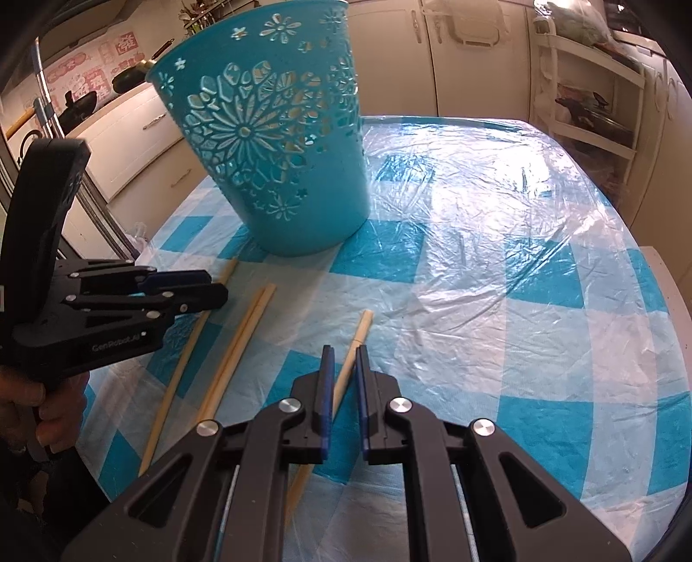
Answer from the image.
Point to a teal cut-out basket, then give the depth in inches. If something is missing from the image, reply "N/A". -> (281, 173), 5.2 inches
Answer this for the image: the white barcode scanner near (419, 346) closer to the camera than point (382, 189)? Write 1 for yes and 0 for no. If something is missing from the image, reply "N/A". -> N/A
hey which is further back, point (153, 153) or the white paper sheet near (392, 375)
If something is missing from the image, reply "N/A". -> N/A
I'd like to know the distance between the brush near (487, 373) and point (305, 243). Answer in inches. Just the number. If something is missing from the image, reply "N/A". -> N/A
